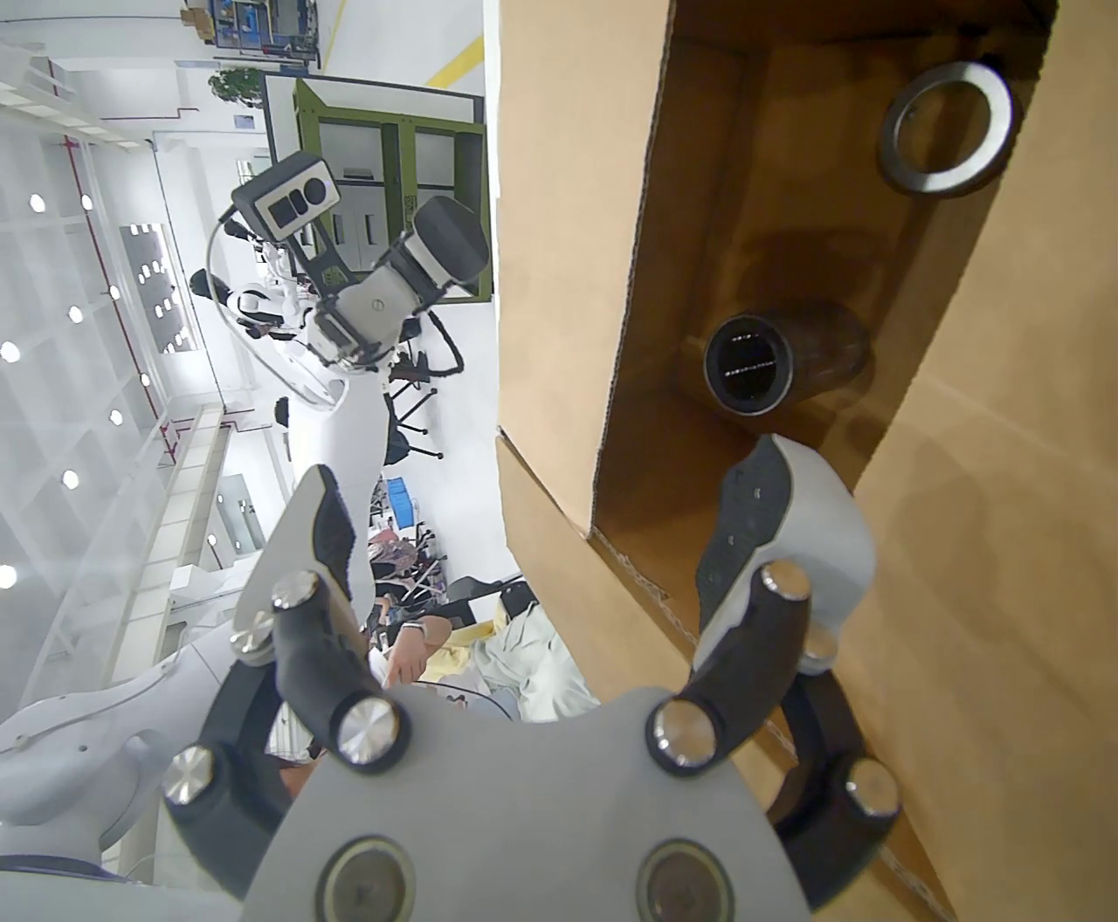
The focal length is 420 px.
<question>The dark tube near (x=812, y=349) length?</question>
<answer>84 mm.</answer>
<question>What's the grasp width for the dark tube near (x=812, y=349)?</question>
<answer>48 mm.</answer>
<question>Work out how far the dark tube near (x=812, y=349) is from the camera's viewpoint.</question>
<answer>186 mm.</answer>
